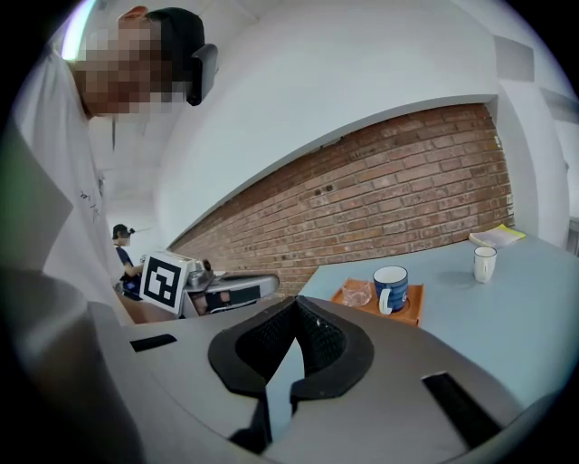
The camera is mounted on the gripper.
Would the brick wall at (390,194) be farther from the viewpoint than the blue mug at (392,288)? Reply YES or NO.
YES
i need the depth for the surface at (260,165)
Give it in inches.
about 29.1 in
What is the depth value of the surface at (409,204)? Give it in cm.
about 54.1 cm
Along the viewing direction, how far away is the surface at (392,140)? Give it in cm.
about 50.1 cm
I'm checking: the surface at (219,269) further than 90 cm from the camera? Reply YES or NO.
YES
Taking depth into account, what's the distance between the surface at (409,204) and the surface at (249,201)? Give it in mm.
about 1044 mm
